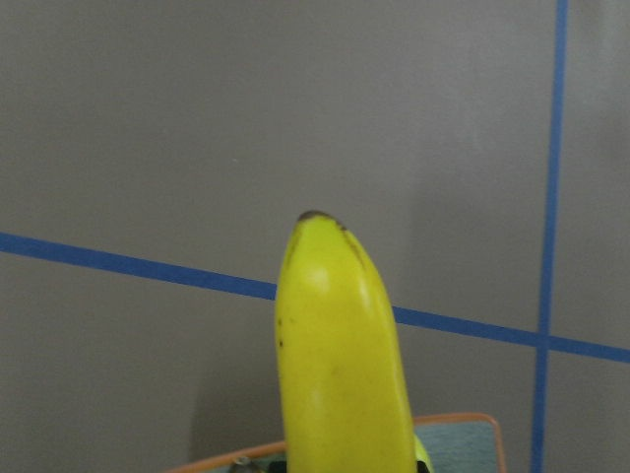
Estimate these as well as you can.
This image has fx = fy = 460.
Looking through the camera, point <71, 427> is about 252 mm away.
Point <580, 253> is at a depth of 323 mm.
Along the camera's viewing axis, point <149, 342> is 264 mm out.
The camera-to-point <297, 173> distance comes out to 293 mm.
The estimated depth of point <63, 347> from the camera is 256 mm.
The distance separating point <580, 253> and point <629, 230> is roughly 47 mm.
